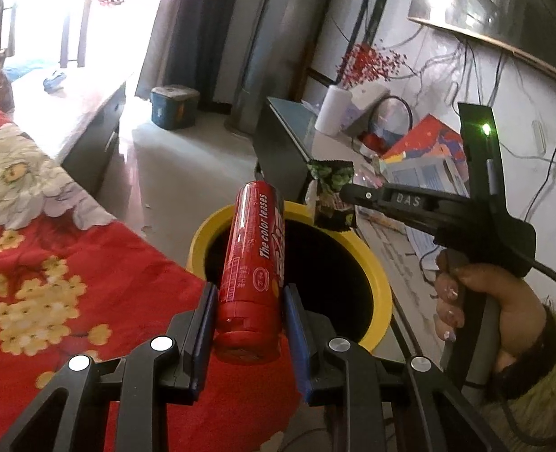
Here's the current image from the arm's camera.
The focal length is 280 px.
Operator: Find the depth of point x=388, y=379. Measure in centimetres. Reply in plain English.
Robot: The range from the camera to point x=388, y=379 is 7 centimetres.
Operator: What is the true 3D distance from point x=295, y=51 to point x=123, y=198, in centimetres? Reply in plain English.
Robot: In the real scene, point x=295, y=51 and point x=123, y=198 are separated by 142 centimetres, point to point.
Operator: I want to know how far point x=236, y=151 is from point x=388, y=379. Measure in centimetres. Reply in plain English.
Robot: The Euclidean distance from point x=236, y=151 to point x=388, y=379 measures 171 centimetres.
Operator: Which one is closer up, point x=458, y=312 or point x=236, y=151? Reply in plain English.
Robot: Looking at point x=458, y=312 and point x=236, y=151, what sits nearer the lens is point x=458, y=312.
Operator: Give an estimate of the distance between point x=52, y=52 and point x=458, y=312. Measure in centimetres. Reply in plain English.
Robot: Measured in 3D, the distance from point x=52, y=52 to point x=458, y=312 is 282 centimetres.
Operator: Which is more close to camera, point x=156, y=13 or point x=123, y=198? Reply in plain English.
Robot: Looking at point x=156, y=13 and point x=123, y=198, the camera sits closer to point x=123, y=198.
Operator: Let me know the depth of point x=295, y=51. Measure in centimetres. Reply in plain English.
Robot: The z-distance from the camera to point x=295, y=51 is 159 centimetres.
